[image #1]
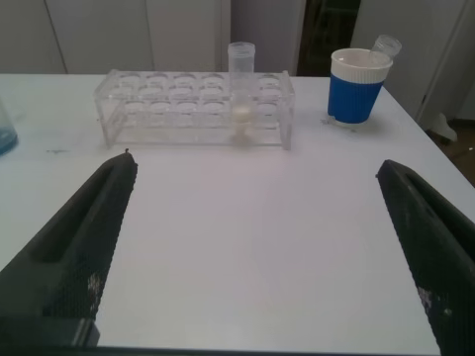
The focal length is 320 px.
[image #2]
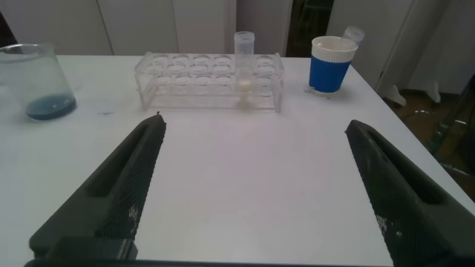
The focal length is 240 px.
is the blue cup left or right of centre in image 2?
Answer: Right.
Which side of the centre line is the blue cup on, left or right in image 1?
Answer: Right.
